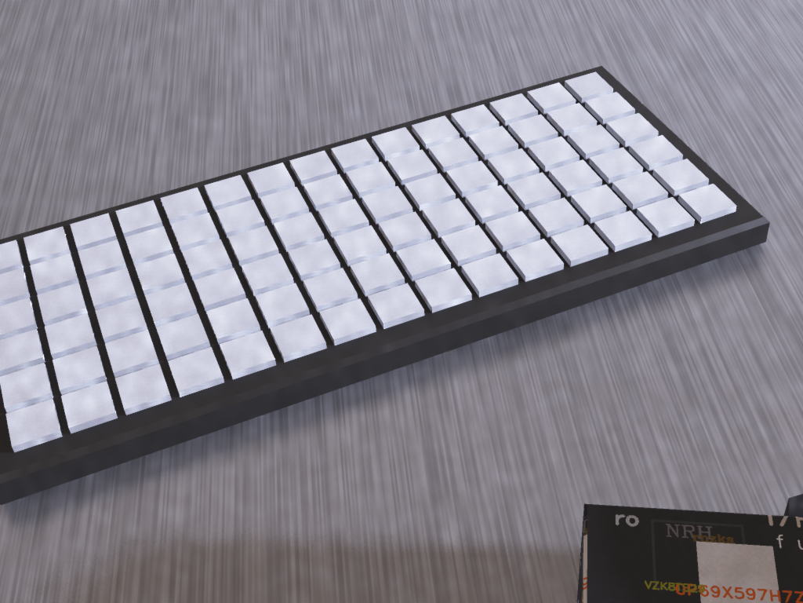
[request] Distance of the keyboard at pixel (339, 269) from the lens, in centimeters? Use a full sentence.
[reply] The keyboard at pixel (339, 269) lies at roughly 41.9 centimetres from the camera.
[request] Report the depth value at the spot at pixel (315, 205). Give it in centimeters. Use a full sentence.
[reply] The spot at pixel (315, 205) sits 44.9 centimetres from the camera.
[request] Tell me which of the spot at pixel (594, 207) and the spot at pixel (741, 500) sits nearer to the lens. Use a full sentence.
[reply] Comparing the spot at pixel (594, 207) with the spot at pixel (741, 500), the nearer to the camera is the spot at pixel (741, 500).
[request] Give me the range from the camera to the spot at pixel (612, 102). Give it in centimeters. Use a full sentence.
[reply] Measured from the camera, the spot at pixel (612, 102) is 48.8 centimetres away.
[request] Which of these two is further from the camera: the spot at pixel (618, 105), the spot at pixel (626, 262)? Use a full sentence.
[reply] In this photo, of the spot at pixel (618, 105) and the spot at pixel (626, 262), the more distant one is the spot at pixel (618, 105).
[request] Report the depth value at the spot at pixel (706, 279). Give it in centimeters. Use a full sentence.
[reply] The distance between the camera and the spot at pixel (706, 279) comes out to 42.6 centimetres.
